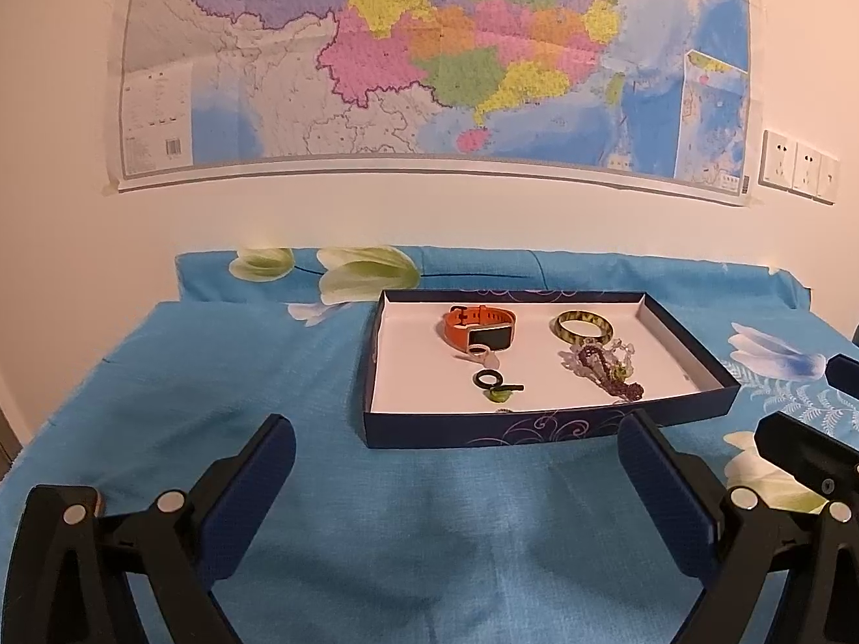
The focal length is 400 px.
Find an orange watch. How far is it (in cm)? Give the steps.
Pixel: (467, 330)
Edges: (444, 329), (514, 329)
Apparent size = 514 - 444 = 70 px
Physical size ≈ 6.3 cm
Depth = focal length * physical size / apparent size = 400 * 6.3 / 70 = 36.0 cm
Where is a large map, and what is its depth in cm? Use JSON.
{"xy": [568, 25], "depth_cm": 37.2}
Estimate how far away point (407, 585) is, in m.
0.160
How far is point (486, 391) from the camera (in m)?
0.307
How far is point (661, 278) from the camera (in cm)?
49.5
